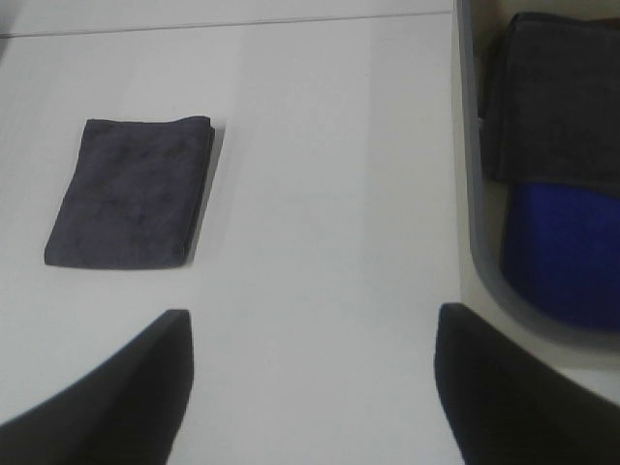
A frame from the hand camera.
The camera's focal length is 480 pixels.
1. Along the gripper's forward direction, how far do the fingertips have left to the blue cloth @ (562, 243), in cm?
About 26.8 centimetres.
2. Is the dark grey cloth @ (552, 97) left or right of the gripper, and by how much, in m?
Right 0.236 metres.
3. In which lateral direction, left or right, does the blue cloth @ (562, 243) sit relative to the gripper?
Right.
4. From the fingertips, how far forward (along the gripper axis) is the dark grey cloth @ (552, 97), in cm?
About 36.4 centimetres.
